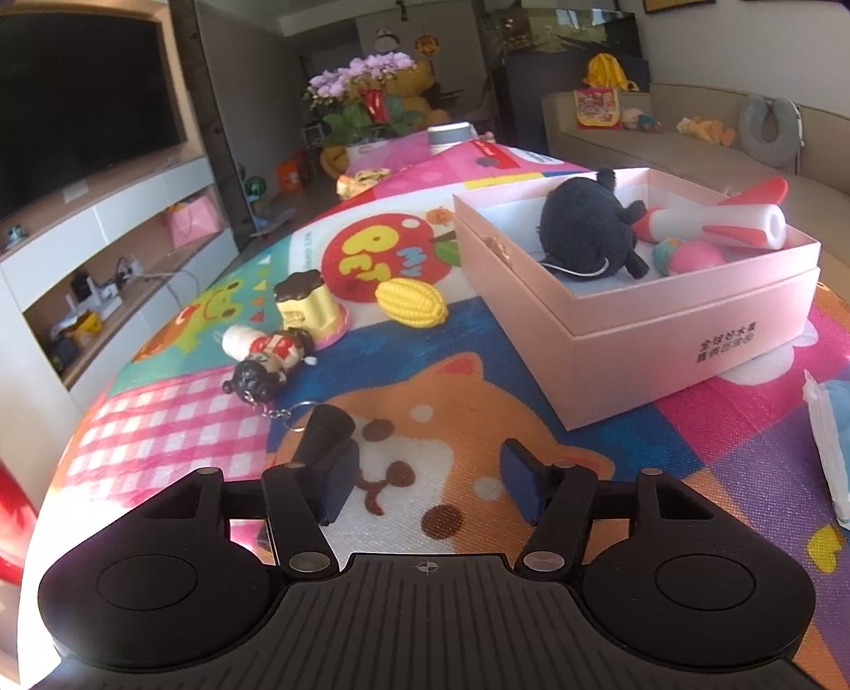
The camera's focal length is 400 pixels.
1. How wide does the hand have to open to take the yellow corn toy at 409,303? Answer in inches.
about 1.2 inches
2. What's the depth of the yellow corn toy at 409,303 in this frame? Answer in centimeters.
about 25.5 centimeters
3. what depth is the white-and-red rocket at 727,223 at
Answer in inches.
about 8.0 inches
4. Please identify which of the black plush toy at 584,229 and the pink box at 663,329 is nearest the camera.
the pink box
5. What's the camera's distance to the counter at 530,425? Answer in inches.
about 7.2 inches
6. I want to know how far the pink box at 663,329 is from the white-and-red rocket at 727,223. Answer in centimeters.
about 14.0 centimeters
